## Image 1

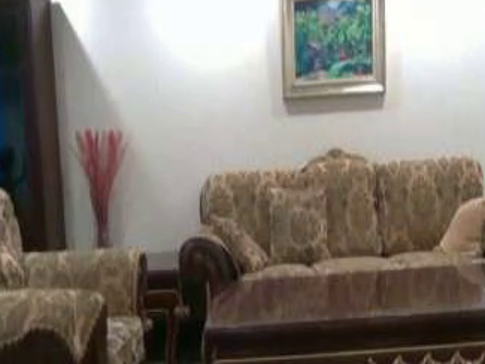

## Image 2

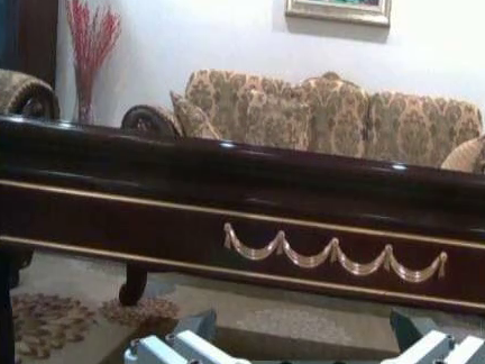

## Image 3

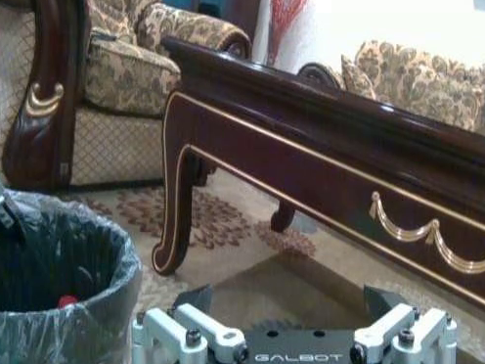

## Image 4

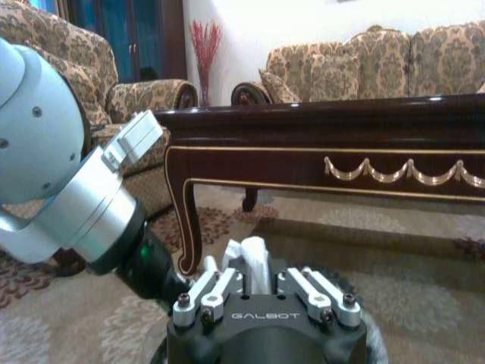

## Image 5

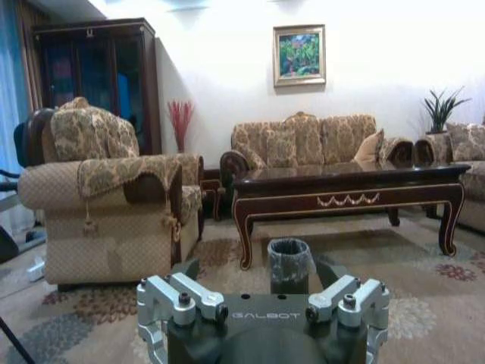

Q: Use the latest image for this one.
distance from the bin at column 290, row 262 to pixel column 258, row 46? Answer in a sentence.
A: From the bin at column 290, row 262 to pixel column 258, row 46 it is 3.04 metres.
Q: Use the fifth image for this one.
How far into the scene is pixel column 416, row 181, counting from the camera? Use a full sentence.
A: The distance from the camera to pixel column 416, row 181 comes out to 1.74 metres.
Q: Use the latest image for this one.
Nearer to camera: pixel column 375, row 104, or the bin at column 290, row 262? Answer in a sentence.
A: Comparing pixel column 375, row 104 and the bin at column 290, row 262, the smaller distance from the camera belongs to the bin at column 290, row 262.
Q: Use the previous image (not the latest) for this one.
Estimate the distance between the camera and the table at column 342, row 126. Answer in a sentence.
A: The estimated depth of the table at column 342, row 126 from the camera is 0.71 metres.
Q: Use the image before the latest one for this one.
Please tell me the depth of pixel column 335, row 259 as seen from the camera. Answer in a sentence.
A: From the lens, pixel column 335, row 259 is about 1.08 metres away.
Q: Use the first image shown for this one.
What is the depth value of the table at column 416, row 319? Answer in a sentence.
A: Along the camera's viewing axis, the table at column 416, row 319 is 1.76 metres out.
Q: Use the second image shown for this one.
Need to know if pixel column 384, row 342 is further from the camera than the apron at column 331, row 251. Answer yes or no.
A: yes
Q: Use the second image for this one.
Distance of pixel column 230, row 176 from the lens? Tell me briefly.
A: The depth at pixel column 230, row 176 is 0.75 metres.
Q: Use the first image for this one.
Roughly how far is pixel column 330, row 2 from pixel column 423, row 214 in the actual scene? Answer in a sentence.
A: In the real scene, pixel column 330, row 2 and pixel column 423, row 214 are separated by 1.38 metres, point to point.
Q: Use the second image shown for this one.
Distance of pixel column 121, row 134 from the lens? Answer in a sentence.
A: Seen from the camera, pixel column 121, row 134 lies at a depth of 0.76 metres.
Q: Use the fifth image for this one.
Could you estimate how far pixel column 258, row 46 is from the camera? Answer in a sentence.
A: Seen from the camera, pixel column 258, row 46 lies at a depth of 3.68 metres.
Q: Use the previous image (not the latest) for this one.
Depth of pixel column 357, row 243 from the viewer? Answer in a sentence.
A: The camera is separated from pixel column 357, row 243 by 1.20 metres.
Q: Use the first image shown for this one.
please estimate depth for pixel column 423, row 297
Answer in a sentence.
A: The z-distance from the camera to pixel column 423, row 297 is 1.97 metres.
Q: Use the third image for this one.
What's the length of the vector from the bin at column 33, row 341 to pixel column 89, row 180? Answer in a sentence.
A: The distance of the bin at column 33, row 341 from pixel column 89, row 180 is about 1.02 metres.
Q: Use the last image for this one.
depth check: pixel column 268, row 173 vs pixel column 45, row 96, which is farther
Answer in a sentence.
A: Seen from the camera, of pixel column 268, row 173 and pixel column 45, row 96 the further one is pixel column 45, row 96.
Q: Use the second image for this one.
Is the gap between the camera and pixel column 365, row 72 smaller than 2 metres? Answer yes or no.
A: no
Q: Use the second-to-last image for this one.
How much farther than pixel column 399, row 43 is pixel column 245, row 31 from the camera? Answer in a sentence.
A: Depth-wise, pixel column 245, row 31 exceeds pixel column 399, row 43 by 0.72 metres.
